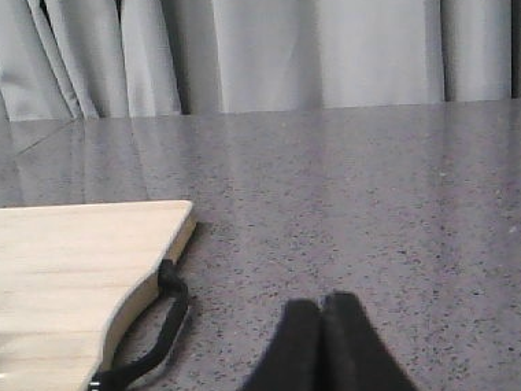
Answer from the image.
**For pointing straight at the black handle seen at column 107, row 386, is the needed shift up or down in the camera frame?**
down

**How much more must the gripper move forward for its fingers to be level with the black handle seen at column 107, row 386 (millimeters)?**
124

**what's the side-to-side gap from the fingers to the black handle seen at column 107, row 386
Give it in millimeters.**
87 left

